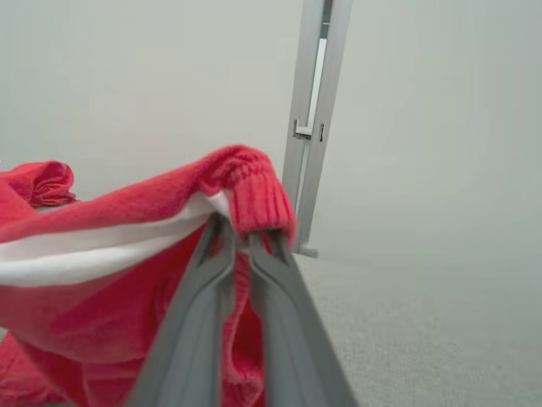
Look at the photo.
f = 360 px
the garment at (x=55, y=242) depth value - 0.117 m.
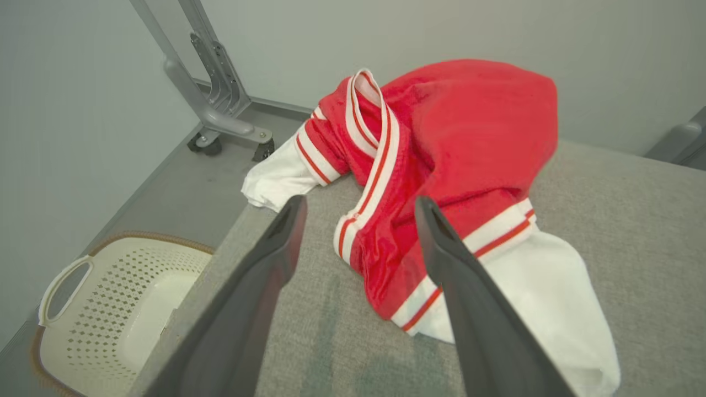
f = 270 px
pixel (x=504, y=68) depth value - 0.210 m.
